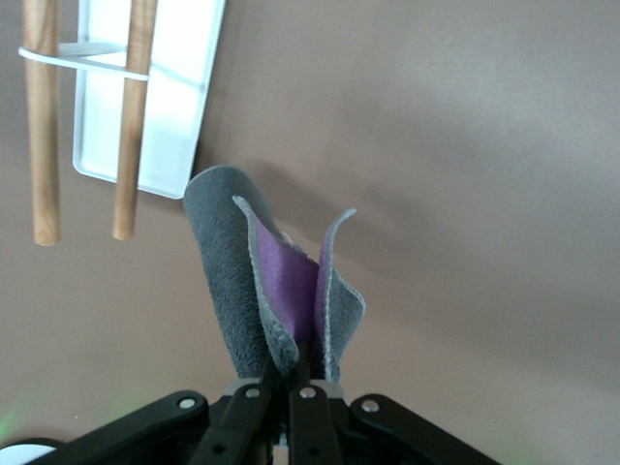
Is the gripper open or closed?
Closed on the cloth.
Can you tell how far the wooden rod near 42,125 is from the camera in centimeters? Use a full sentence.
Looking through the camera, the wooden rod near 42,125 is about 21.5 cm away.
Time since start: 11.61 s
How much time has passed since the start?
11.61 seconds have passed since the start.
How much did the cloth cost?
Can't tell from the photo.
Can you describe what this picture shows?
A black gripper holds a folded grey and purple cloth over a plain brownish surface, with two wooden rods and a white tray at the upper left.
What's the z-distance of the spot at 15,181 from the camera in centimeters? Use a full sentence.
In this image, the depth of the spot at 15,181 is roughly 36.5 cm.
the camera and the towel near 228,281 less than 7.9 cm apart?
No.
